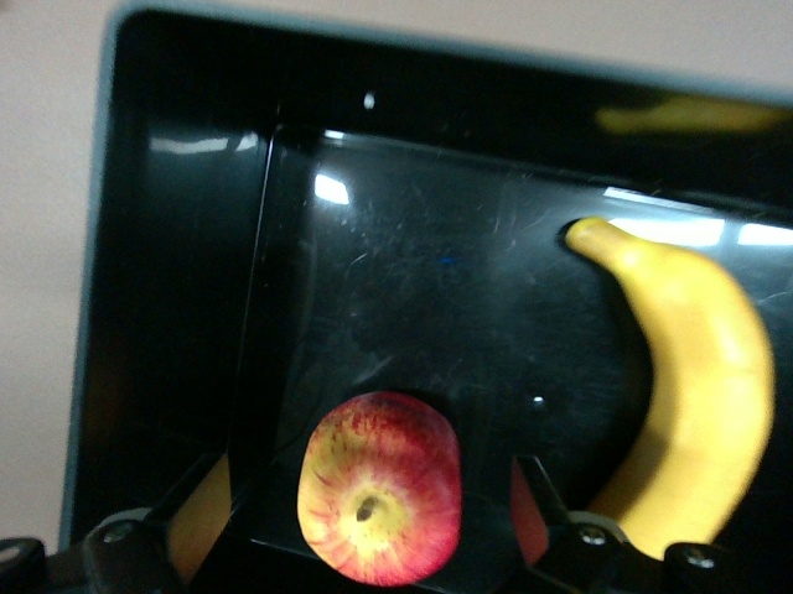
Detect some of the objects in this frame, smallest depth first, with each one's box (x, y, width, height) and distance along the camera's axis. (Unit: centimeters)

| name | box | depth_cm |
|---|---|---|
| red apple | [297, 392, 165, 193] | 17.5 |
| yellow banana | [566, 218, 207, 340] | 17.7 |
| black plastic bin | [62, 2, 731, 591] | 23.2 |

